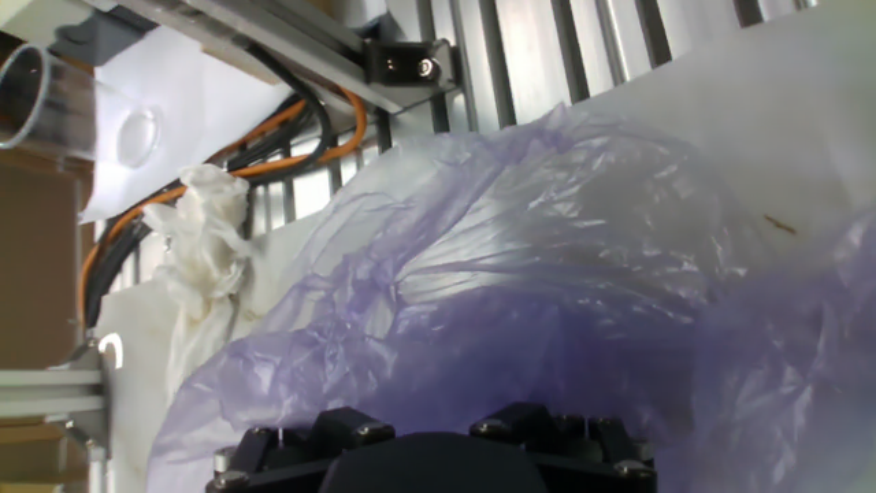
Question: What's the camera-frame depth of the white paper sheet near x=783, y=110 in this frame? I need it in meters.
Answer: Estimated at 0.255 meters.

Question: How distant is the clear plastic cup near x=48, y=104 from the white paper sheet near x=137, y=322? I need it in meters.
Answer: Around 0.161 meters, point to point.

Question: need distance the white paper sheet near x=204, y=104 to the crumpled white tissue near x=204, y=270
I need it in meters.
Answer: ~0.135 meters

